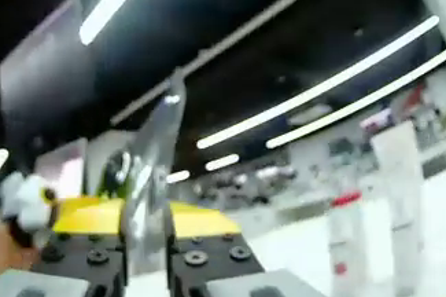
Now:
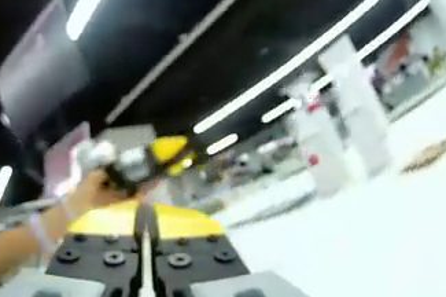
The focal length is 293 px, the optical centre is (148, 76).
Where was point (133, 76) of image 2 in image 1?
[145, 82]
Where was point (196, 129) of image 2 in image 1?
[199, 145]
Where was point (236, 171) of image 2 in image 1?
[232, 192]
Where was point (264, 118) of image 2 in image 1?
[268, 144]
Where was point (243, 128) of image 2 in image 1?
[246, 150]
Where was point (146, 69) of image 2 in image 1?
[159, 77]
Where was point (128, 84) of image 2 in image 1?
[138, 89]
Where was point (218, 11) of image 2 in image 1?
[243, 32]
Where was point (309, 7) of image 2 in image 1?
[334, 42]
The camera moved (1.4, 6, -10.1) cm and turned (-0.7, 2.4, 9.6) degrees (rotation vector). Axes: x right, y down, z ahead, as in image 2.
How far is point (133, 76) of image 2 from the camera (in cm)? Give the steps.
Match in image 1: (145, 82)
Lens distortion: small
With the camera's turn undone = (145, 82) rotated by (0.7, -2.4, -9.6) degrees = (134, 80)
Disparity in y = 80 - 76 = 4 px, too small to triangulate
Depth by eye ≈ 427.0 cm
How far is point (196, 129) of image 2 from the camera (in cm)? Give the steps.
Match in image 1: (199, 145)
Lens distortion: small
With the camera's turn undone = (199, 145) rotated by (0.7, -2.4, -9.6) degrees = (197, 132)
Disparity in y = 132 - 129 = 3 px, too small to triangulate
Depth by eye ≈ 581.5 cm
